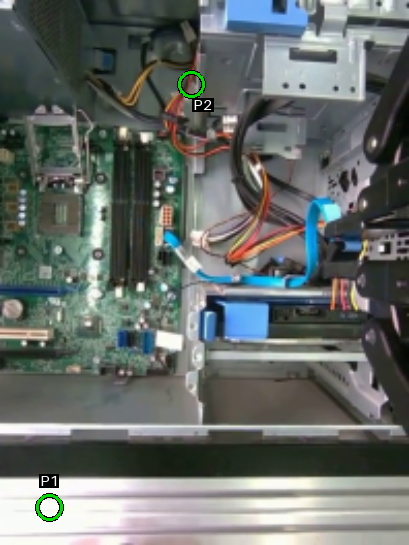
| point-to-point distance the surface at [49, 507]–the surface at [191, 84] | 44 cm. |
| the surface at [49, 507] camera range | 35 cm. |
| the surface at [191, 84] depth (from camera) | 30 cm. |
